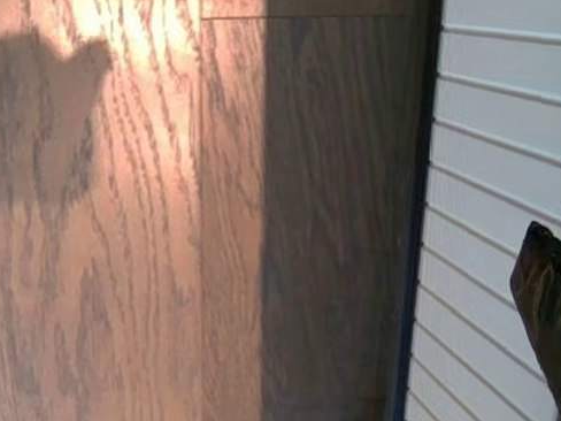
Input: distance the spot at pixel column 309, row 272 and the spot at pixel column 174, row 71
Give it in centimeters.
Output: It's about 16.2cm.
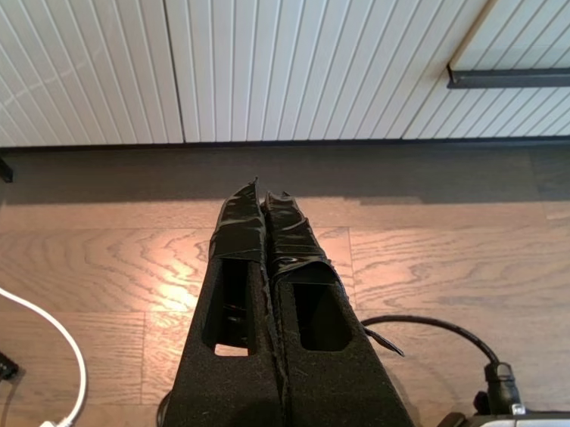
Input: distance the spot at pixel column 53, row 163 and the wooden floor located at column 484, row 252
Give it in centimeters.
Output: It's about 70.2cm.
